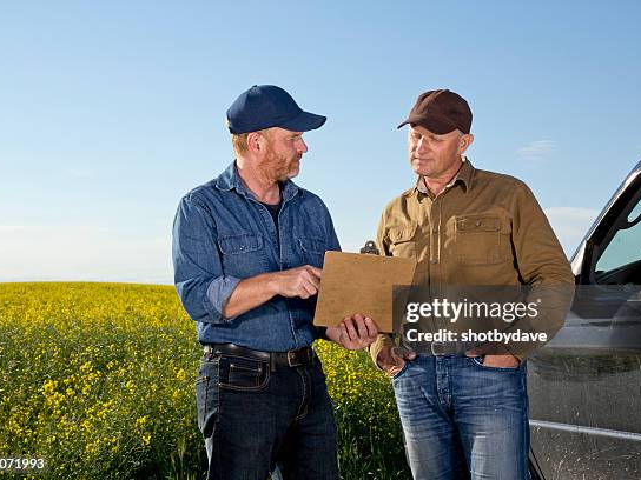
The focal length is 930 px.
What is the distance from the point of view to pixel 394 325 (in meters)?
2.89

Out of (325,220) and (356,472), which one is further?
(356,472)

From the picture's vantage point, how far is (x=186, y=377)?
6554 millimetres

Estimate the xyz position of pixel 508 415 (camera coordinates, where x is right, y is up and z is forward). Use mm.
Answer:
(561, -526, 2759)

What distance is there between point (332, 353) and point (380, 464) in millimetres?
2157

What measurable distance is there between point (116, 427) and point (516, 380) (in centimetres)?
321

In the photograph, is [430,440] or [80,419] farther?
[80,419]

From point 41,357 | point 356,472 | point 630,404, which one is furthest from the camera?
point 41,357

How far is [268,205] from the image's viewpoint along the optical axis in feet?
9.81

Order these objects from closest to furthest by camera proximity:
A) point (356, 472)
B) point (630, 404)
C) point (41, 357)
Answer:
point (630, 404) < point (356, 472) < point (41, 357)

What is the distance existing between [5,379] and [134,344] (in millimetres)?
2877

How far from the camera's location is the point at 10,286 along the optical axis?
24282mm

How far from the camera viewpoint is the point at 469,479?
292cm

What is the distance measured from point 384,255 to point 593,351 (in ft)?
3.84

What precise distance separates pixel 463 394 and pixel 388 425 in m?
3.44

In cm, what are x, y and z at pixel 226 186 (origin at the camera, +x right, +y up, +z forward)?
(-30, 17, 294)

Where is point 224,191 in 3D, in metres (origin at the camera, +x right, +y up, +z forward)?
(-0.30, 0.16, 2.94)

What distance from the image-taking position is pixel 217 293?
2.73 meters

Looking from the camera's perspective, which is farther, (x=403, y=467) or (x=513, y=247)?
(x=403, y=467)

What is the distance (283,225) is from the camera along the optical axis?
2966 millimetres

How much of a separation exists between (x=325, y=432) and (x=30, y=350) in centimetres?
618

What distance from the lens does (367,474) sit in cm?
546

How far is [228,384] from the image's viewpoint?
2.75 meters
